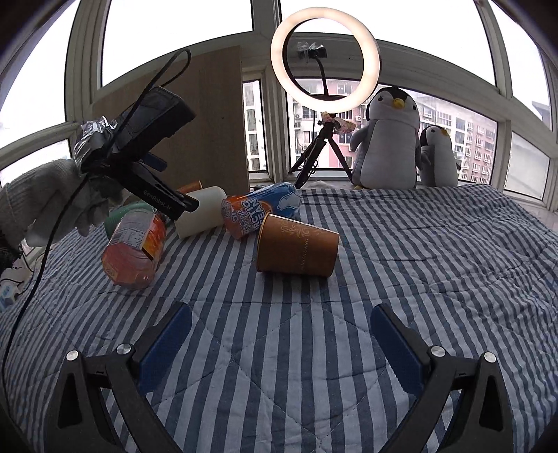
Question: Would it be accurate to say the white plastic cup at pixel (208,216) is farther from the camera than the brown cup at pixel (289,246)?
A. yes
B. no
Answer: A

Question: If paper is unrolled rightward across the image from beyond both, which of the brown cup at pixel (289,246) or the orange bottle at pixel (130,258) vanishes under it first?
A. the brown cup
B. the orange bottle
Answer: B

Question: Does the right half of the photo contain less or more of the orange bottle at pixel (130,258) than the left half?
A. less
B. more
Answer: A

